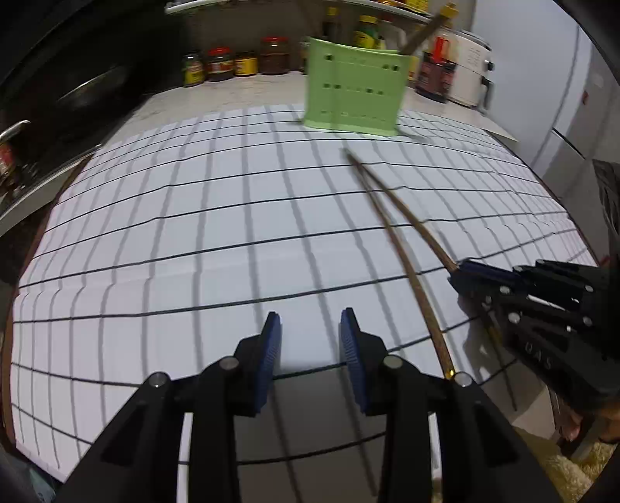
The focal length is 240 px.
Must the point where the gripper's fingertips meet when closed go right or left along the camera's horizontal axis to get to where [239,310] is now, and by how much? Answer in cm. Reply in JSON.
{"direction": "left", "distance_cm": 4.3}

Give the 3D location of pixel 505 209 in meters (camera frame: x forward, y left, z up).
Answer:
(0.228, -0.257, 0.068)

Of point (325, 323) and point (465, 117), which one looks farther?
point (465, 117)

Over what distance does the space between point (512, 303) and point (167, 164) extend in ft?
1.122

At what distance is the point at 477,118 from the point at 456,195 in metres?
0.622

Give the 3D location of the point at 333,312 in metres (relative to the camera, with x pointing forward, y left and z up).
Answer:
(0.144, -0.015, -0.032)

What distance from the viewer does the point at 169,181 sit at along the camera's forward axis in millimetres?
212

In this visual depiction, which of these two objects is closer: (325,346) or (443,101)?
(325,346)

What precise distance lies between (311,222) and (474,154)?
0.351 meters

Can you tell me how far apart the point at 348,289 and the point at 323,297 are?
18 mm

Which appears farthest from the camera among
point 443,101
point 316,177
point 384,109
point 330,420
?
point 443,101

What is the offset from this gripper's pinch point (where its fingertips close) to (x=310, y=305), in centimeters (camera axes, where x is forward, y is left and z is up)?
(1.5, -0.1, 0.8)

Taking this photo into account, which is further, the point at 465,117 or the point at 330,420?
the point at 465,117

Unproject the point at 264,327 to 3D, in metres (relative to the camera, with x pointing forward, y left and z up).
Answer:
(0.106, 0.021, -0.031)

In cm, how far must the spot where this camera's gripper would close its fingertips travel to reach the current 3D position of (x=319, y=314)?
1.4

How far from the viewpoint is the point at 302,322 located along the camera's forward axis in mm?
138

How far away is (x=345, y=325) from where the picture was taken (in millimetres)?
112

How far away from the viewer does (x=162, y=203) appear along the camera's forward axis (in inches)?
7.58

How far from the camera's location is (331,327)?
0.138 metres

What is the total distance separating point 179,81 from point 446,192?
32.50 inches

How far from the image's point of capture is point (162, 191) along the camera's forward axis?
7.98 inches

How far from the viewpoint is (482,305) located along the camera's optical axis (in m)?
0.150

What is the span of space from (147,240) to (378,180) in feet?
0.736

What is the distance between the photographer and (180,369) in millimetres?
114

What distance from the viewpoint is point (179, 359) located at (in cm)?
11.8

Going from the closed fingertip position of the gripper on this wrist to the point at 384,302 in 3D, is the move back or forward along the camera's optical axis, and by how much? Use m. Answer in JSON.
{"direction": "forward", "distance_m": 0.019}

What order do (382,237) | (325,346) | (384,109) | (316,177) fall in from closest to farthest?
1. (325,346)
2. (382,237)
3. (316,177)
4. (384,109)
